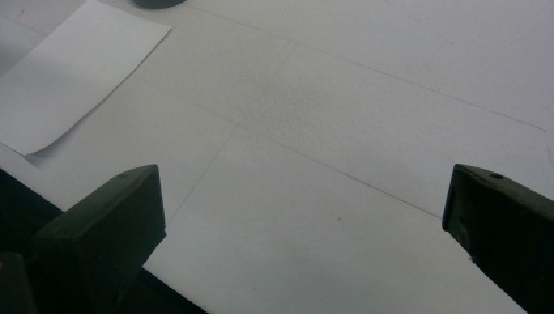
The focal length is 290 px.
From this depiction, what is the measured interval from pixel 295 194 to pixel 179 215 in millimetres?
74

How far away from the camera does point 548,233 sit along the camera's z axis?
0.204 feet

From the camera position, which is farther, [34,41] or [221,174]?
[34,41]

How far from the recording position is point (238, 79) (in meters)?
0.224

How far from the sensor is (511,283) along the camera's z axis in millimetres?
71

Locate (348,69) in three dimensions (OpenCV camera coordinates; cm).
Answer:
(5.6, -6.8, 22.3)

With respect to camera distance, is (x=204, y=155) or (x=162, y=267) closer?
(x=162, y=267)

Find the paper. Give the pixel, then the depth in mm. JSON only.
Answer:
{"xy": [72, 72], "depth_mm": 236}

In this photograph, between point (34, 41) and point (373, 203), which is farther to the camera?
point (34, 41)

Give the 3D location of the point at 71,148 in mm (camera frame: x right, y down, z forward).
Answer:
(-147, -6, 203)

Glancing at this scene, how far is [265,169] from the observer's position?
188 millimetres

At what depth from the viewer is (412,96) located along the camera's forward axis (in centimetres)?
20.8

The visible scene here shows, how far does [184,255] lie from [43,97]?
0.587 feet

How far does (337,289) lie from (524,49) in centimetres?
23.7

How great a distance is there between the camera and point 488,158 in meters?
0.183

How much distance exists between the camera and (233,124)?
0.205m

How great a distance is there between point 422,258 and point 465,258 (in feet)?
0.077

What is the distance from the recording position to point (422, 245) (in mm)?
162
